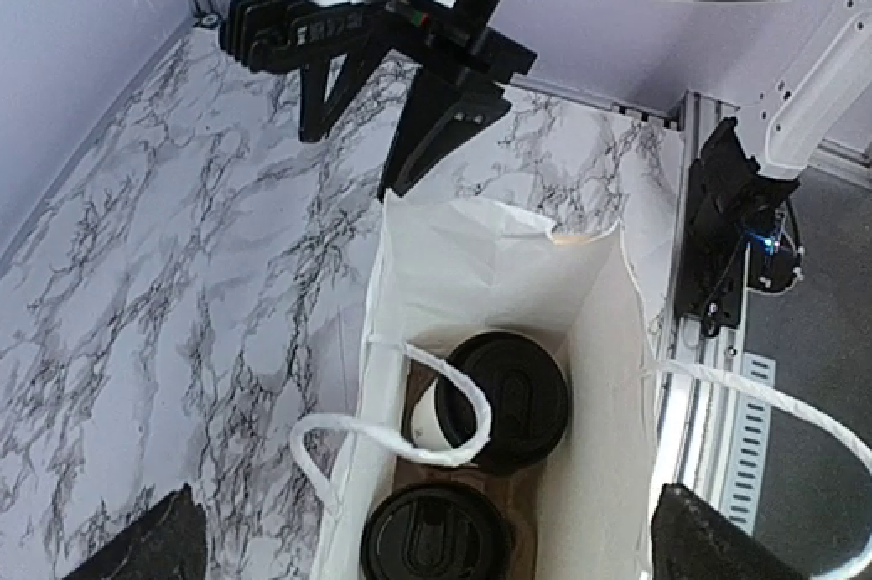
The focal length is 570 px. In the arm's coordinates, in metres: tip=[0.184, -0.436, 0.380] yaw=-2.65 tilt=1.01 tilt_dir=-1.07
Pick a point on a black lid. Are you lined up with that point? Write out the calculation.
Black lid: at (435, 555)
Spot straight below the gripper: (434, 550)
Error right in the picture ≈ 0.000 m
Error up in the picture ≈ -0.004 m
Picture right, in the arm's axes = (cos(yaw), sin(yaw)) = (cos(-2.65), sin(-2.65)) = (-0.882, -0.472)
Picture up, in the arm's axes = (-sin(yaw), cos(yaw)) = (0.472, -0.882)
Move = error right × picture right + error up × picture up = 0.000 × (-0.882, -0.472) + (-0.004) × (0.472, -0.882) = (-0.002, 0.004) m
Target = tip + move = (0.184, -0.436) + (-0.002, 0.004) = (0.182, -0.432) m
Distance to move = √((-0.002)² + 0.004²) = 0.004 m
Lined up (within 0.02 m)? 0.004 < 0.02, so yes
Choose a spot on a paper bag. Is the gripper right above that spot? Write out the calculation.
Paper bag: at (465, 267)
Spot straight below the gripper: (434, 550)
Error right in the picture ≈ 0.019 m
Error up in the picture ≈ 0.139 m
Picture right, in the arm's axes = (cos(yaw), sin(yaw)) = (cos(-2.65), sin(-2.65)) = (-0.882, -0.472)
Picture up, in the arm's axes = (-sin(yaw), cos(yaw)) = (0.472, -0.882)
Move = error right × picture right + error up × picture up = 0.019 × (-0.882, -0.472) + 0.139 × (0.472, -0.882) = (0.049, -0.132) m
Target = tip + move = (0.184, -0.436) + (0.049, -0.132) = (0.233, -0.568) m
Distance to move = √(0.049² + (-0.132)²) = 0.141 m
Lined up (within 0.02 m)? 0.141 ≥ 0.02, so no
